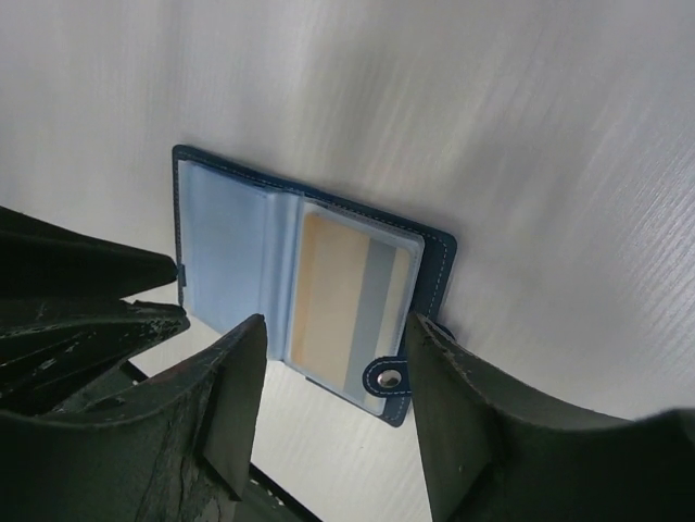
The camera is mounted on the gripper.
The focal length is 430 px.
Query: Which is the closer of the two, pixel x=474, y=49 or pixel x=293, y=201?
A. pixel x=474, y=49
B. pixel x=293, y=201
Result: A
Query: Find the distance between pixel x=297, y=165 and the camera.
A. 0.284 metres
B. 0.196 metres
Result: B
Query: Camera distance of pixel x=488, y=187?
A. 0.734 metres
B. 1.586 metres
C. 0.157 metres
D. 0.340 metres
Result: C
Query: Now find how far pixel x=297, y=165 is from pixel x=531, y=110.
A. 0.058 metres
B. 0.101 metres
Result: B
Query: camera to pixel x=585, y=133 distance pls
A. 0.137 metres
B. 0.067 metres
C. 0.033 metres
D. 0.278 metres
Result: A
Query: How far into the scene is pixel x=55, y=336, counting from the camera?
A. 0.212 metres
B. 0.150 metres
Result: B
